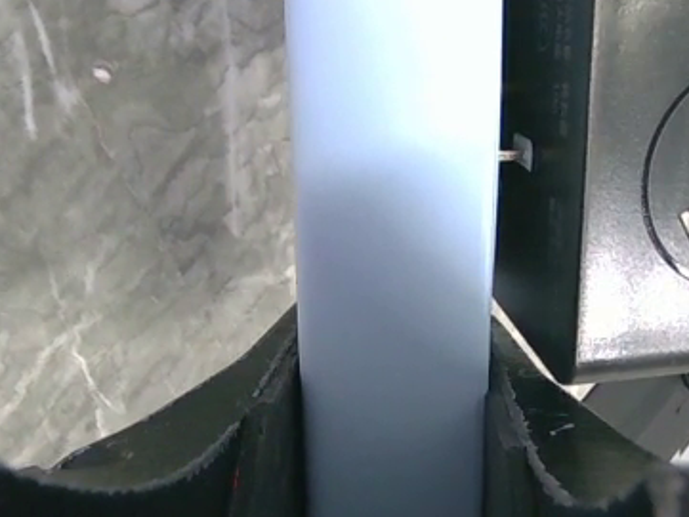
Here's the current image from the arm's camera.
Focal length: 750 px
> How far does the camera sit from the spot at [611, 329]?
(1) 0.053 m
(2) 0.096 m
2
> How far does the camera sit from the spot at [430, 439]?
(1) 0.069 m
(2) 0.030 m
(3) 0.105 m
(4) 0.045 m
3
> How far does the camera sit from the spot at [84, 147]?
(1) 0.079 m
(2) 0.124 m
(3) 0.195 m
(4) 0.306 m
3
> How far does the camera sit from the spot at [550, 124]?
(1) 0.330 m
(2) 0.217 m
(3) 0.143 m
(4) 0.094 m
4
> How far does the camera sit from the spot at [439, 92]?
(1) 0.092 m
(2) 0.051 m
1
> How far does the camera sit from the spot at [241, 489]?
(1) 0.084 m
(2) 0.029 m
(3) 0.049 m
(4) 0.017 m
1
